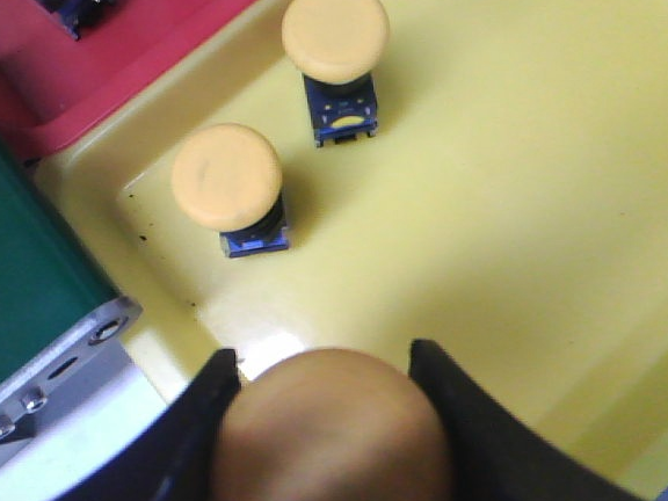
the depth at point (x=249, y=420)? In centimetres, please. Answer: 8.8 cm
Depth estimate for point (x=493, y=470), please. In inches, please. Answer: 2.8 in
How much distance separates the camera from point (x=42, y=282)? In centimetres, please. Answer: 19.5 cm
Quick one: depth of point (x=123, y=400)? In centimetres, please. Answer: 25.0 cm
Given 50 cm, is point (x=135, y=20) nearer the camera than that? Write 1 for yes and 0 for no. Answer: 1
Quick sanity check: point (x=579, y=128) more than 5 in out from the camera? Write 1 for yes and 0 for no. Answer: 1
